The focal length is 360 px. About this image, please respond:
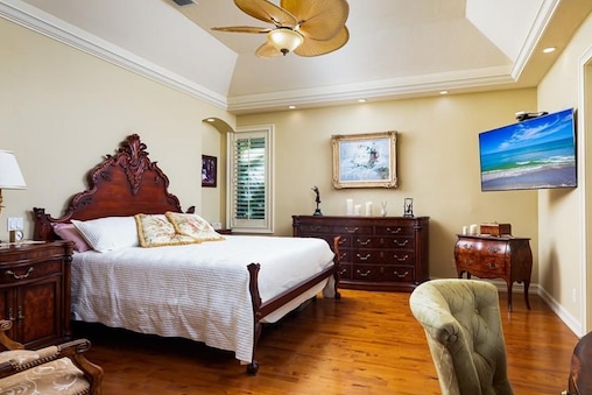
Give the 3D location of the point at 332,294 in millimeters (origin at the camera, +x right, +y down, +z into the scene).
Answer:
(468, 1201, 4463)

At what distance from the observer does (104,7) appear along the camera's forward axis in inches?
143

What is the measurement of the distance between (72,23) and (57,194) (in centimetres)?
166

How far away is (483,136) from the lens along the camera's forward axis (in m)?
4.34

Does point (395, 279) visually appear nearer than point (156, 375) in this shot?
No

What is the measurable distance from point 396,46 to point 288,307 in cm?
347

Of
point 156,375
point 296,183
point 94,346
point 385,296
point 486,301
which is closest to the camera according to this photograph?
point 486,301

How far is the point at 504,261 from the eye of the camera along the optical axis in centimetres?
375

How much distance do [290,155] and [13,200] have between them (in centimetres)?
366

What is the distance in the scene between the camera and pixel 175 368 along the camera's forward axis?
9.01ft

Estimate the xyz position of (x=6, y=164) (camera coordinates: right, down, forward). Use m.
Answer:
(-2.11, -0.24, 2.79)

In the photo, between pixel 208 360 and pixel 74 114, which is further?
pixel 74 114

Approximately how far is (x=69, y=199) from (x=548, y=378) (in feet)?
14.3

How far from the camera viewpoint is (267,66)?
5.23 metres

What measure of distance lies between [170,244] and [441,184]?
3658 mm

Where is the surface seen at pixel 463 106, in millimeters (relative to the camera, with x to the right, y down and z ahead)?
(2377, -1288, 4913)

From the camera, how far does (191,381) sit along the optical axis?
2544 mm

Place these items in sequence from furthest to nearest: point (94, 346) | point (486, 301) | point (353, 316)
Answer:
point (353, 316), point (94, 346), point (486, 301)

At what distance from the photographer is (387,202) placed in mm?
5346

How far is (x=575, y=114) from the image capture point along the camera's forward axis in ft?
9.89

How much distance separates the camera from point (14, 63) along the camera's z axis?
3.24m

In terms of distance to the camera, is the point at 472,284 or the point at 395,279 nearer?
the point at 472,284

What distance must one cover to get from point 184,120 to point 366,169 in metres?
2.75
